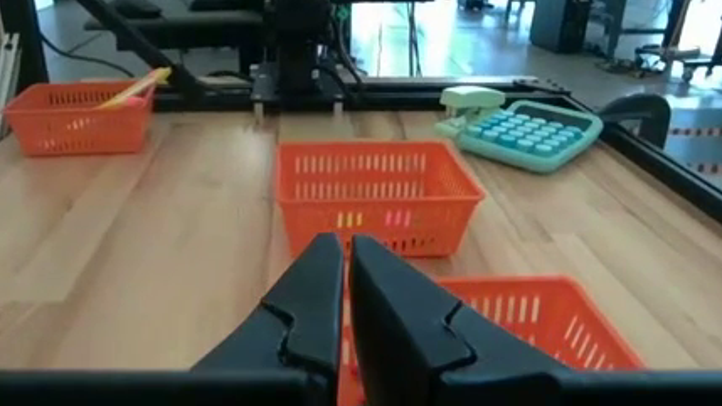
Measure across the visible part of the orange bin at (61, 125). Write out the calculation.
Real size ≈ 14.7 cm
Edges: (9, 121), (150, 115)
Apparent size = √((150 - 9)² + (121 - 115)²) = 141 px
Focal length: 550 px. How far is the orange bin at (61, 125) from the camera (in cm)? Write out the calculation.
Distance = focal length · real size / apparent size = 550 · 14.7 / 141 = 57.3 cm
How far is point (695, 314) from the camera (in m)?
0.361
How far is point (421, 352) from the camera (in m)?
0.068
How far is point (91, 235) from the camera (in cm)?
45.1
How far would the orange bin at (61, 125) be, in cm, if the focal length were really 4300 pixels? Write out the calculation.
Distance = focal length · real size / apparent size = 4300 · 14.7 / 141 = 448.3 cm
